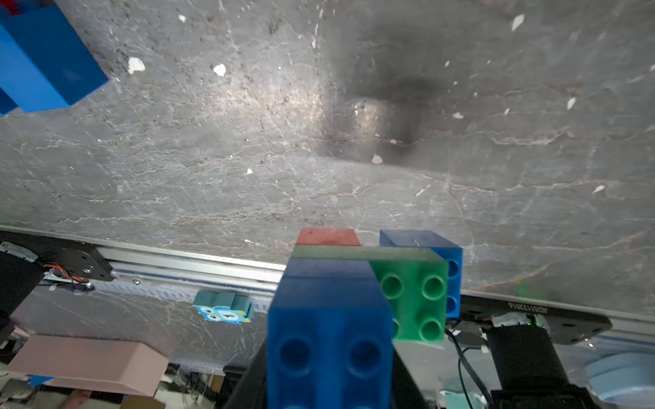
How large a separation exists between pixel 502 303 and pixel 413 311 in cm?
26.9

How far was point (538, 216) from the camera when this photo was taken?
0.205 meters

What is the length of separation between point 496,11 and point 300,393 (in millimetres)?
162

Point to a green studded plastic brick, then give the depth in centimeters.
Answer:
(412, 296), 10.5 centimeters

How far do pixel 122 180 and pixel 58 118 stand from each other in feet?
0.184

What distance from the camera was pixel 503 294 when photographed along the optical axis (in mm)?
293

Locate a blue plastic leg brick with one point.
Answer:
(434, 245)

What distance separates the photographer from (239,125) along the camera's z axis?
0.573ft

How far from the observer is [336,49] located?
136 mm

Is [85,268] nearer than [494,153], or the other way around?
[494,153]

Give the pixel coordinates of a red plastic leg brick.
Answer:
[327,237]

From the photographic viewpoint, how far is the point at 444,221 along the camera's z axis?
219mm

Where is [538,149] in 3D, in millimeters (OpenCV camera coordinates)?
(137, -33, 165)

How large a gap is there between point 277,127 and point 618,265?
0.325 m

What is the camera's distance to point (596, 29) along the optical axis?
119 millimetres

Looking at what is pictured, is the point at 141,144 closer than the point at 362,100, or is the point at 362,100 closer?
the point at 362,100

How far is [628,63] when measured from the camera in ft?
0.417

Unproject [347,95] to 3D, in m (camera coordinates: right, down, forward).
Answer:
(0.012, -0.061, 0.153)

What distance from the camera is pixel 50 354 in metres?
0.561

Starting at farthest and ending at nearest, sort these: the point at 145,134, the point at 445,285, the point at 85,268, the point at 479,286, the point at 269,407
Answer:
the point at 85,268
the point at 479,286
the point at 145,134
the point at 445,285
the point at 269,407
